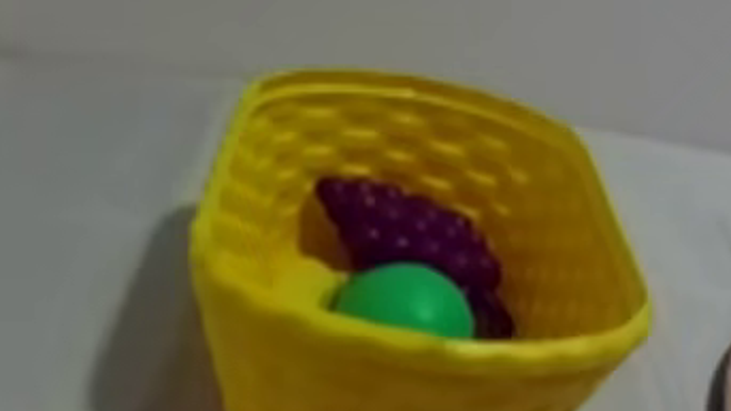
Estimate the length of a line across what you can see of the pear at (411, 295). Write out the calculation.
Actual size: about 6.2 cm
Edges: (345, 282), (470, 308)
Size in pixels = sqrt((470 - 345)^2 + (308 - 282)^2) = 128 px
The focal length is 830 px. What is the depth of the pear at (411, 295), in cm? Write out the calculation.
Distance from the camera = focal length * actual size / size in pixels = 830 * 6.2 / 128 = 40.2 cm
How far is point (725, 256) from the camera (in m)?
0.510
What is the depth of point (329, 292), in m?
0.459
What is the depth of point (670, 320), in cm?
45.3
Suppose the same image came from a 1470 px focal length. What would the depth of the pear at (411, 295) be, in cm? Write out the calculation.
Distance from the camera = focal length * actual size / size in pixels = 1470 * 6.2 / 128 = 71.2 cm
